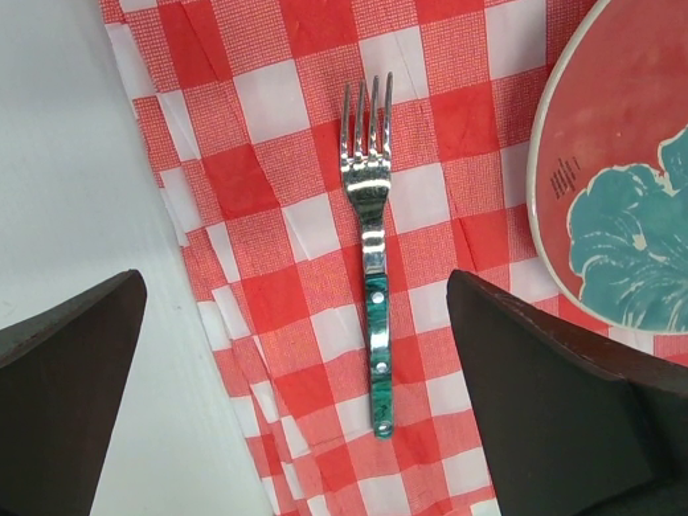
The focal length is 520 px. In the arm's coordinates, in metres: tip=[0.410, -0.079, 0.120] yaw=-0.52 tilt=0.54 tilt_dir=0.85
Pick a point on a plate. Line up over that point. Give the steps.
Plate: at (623, 148)
Spot straight below the gripper: (271, 186)
Gap right in the image ≈ 0.169 m
Gap up in the image ≈ 0.015 m
Image right, in the arm's axes = (cos(yaw), sin(yaw)) = (cos(-0.52), sin(-0.52)) = (0.868, -0.497)
Image up, in the arm's axes = (-sin(yaw), cos(yaw)) = (0.497, 0.868)
Move = gap right * image right + gap up * image up = 0.169 * (0.868, -0.497) + 0.015 * (0.497, 0.868) = (0.154, -0.071) m
New position = tip + move = (0.410, -0.079) + (0.154, -0.071) = (0.564, -0.150) m
Distance to move = sqrt(0.154^2 + (-0.071)^2) = 0.170 m
Lined up before moving (within 0.02 m)? 0.170 >= 0.02, so no
